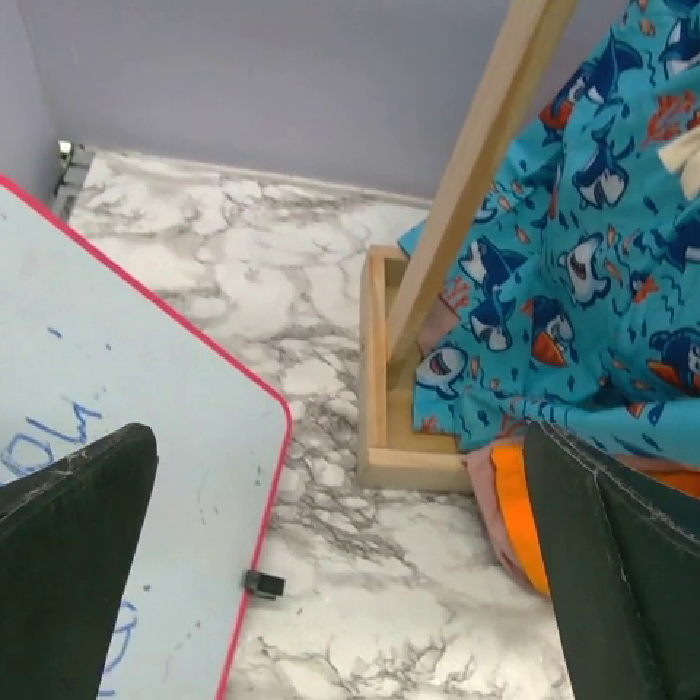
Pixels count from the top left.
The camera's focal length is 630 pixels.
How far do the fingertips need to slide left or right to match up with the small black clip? left by 70 millimeters
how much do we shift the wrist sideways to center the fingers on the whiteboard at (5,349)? left by 200 millimeters
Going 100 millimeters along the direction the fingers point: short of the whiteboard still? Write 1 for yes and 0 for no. 1
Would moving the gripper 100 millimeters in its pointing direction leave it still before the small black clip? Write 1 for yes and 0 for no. 0
